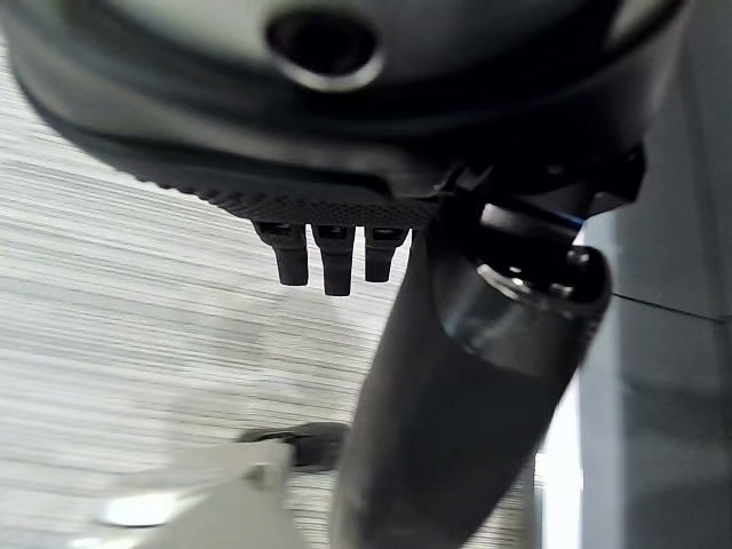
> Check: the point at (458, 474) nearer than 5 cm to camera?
no
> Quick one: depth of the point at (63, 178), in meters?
0.531 m
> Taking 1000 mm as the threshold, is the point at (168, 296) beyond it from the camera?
no
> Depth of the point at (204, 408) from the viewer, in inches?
20.3 in
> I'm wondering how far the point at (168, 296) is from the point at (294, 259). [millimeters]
479 mm
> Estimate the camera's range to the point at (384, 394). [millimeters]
81 mm
